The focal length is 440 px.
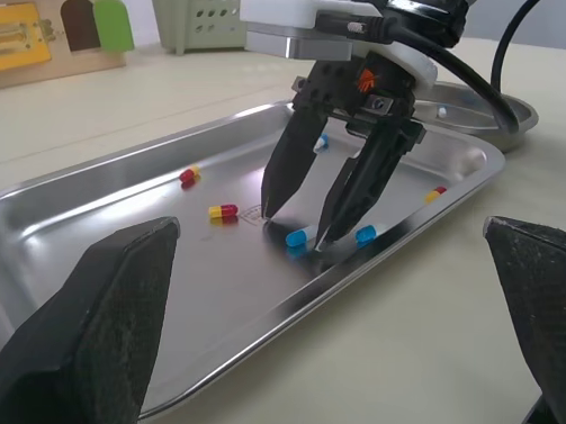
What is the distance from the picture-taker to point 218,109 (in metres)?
0.471

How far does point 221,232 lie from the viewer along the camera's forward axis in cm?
26.5

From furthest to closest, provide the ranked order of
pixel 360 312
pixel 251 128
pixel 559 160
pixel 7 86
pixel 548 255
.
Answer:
pixel 7 86
pixel 251 128
pixel 559 160
pixel 360 312
pixel 548 255

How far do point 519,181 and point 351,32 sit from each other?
19.5cm

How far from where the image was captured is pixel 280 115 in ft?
1.339

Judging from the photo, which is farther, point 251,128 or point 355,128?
point 251,128

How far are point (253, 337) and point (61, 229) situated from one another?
17.3 centimetres

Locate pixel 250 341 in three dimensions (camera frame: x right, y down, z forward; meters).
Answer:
(-0.012, 0.048, 0.168)

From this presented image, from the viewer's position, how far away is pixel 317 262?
236 mm

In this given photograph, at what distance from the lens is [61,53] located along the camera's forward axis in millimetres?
624

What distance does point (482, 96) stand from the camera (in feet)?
0.620

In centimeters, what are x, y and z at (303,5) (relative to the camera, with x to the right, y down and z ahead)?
(0.8, -8.1, 16.9)

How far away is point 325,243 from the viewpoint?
236 mm

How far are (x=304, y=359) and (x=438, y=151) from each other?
20.4 cm

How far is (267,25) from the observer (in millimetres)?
182

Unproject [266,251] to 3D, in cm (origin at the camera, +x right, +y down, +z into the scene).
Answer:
(-0.9, 2.1, 24.7)

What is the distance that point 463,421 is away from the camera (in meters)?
0.156

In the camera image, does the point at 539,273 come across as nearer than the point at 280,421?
Yes

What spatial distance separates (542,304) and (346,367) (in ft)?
0.364

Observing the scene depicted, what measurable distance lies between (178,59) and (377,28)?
1.943 ft

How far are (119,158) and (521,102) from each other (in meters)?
0.333

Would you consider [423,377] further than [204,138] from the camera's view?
No

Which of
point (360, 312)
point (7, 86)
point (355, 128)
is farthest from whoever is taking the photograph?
point (7, 86)
